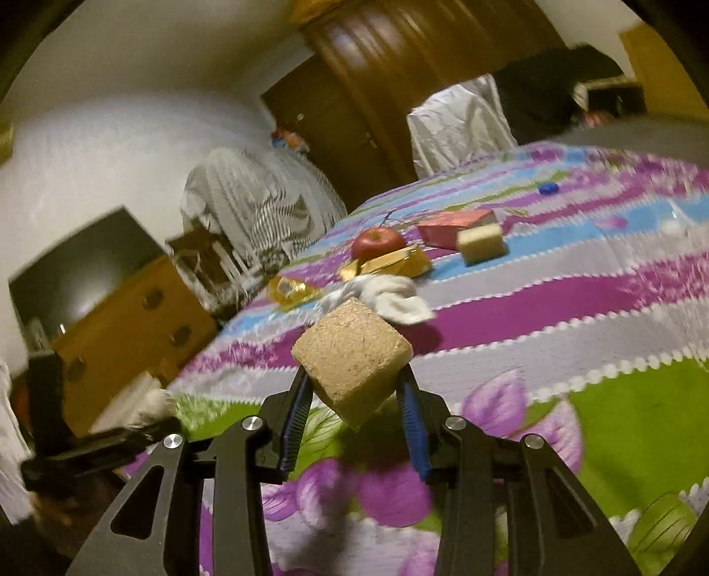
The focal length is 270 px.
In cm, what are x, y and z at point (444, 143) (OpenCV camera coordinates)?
(51.9, -90.9, 131.3)

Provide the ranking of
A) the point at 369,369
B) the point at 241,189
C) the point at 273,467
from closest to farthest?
the point at 273,467
the point at 369,369
the point at 241,189

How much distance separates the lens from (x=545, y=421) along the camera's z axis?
0.087 meters

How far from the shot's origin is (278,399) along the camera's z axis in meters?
0.091

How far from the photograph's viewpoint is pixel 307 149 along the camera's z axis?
242.2 centimetres

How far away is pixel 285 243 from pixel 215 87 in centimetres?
218.6

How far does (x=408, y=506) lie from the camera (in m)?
0.087

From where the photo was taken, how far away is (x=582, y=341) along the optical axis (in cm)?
10.5

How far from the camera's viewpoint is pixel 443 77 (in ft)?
4.658

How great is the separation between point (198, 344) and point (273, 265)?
0.650 meters

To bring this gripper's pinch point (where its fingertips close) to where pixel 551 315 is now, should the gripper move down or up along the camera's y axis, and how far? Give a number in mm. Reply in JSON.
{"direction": "up", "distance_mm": 28}

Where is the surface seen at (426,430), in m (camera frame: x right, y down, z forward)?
(0.022, 0.038, 0.073)

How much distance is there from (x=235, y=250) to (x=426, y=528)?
1695 millimetres

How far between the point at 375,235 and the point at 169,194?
5.655ft

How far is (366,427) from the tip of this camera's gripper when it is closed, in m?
0.034

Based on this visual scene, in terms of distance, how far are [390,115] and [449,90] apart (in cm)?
59.5

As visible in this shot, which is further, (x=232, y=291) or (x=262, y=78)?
(x=262, y=78)

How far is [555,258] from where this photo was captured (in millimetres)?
184

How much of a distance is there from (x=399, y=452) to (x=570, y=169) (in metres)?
0.583

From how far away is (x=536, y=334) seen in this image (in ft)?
0.431

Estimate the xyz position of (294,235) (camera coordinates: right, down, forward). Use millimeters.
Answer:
(-358, -394, 1558)

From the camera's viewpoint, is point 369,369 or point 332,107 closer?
point 369,369

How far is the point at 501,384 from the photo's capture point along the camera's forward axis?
0.386 feet

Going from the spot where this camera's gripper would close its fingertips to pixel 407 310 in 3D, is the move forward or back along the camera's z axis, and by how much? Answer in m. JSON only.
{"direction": "forward", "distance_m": 0.050}

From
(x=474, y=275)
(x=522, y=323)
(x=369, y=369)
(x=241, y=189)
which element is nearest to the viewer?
(x=369, y=369)

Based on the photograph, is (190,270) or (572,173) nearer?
(572,173)

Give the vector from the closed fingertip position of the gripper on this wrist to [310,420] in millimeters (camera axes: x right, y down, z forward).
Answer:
(-30, 40, 35)
